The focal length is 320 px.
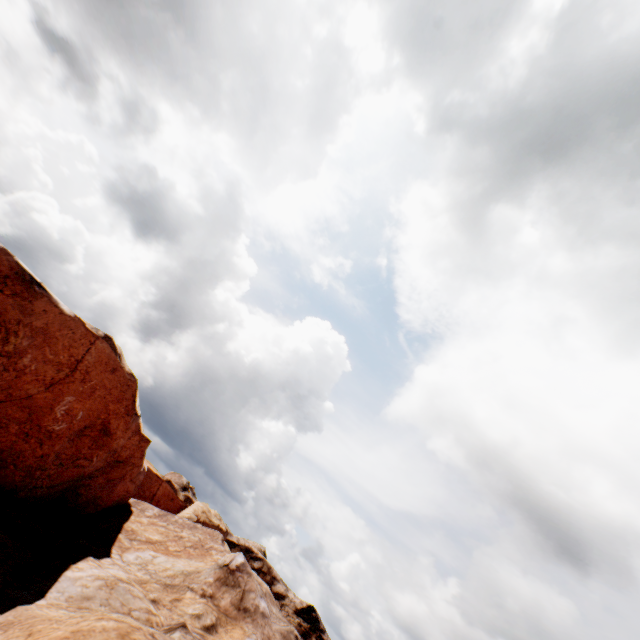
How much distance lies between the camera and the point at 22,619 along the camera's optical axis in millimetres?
9797

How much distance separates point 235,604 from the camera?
1831 centimetres

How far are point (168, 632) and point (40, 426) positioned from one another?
1097 centimetres

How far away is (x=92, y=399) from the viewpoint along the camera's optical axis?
1714cm

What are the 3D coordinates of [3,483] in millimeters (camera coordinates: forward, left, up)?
(16344, 16165, -8351)

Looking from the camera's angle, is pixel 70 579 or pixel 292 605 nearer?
pixel 70 579

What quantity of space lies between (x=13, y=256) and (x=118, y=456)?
17.1 meters

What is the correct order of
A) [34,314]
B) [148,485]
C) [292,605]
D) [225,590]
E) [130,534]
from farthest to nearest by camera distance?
1. [292,605]
2. [148,485]
3. [130,534]
4. [225,590]
5. [34,314]

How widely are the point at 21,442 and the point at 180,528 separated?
16953 mm

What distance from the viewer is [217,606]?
1778 centimetres

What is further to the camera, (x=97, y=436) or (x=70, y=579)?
(x=97, y=436)

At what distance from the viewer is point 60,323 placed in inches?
539

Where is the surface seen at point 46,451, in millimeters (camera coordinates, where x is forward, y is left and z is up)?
(16797, 14356, -6902)

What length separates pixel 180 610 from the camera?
53.1 feet

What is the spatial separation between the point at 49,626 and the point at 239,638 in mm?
10525

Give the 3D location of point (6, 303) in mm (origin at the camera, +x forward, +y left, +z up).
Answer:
(12008, 11764, 619)

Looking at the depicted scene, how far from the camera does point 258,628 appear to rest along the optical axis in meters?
17.6

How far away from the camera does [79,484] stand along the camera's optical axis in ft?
73.9

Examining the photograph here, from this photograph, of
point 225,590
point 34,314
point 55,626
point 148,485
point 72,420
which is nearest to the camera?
point 55,626

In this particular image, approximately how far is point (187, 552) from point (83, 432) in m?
12.8

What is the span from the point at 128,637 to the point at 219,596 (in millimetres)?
10433

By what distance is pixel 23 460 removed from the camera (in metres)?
16.2
